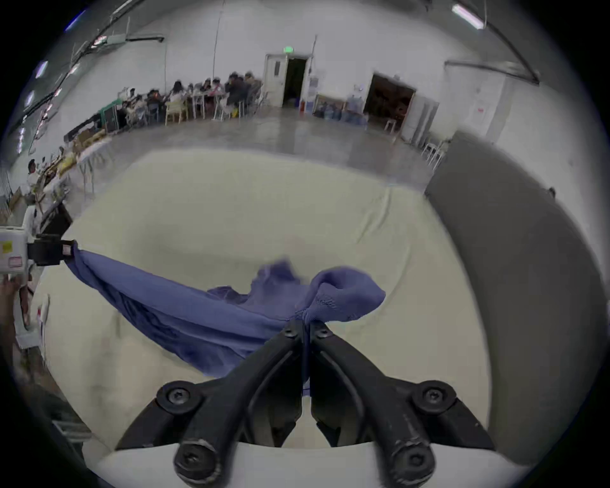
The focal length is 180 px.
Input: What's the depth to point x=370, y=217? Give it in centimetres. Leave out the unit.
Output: 67.8
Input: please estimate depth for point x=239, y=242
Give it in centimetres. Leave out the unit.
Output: 50.4
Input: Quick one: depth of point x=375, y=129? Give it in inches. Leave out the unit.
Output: 198.5
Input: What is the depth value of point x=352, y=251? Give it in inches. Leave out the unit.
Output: 21.4
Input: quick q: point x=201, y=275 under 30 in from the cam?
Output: Yes.
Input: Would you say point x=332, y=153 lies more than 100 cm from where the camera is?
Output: Yes.
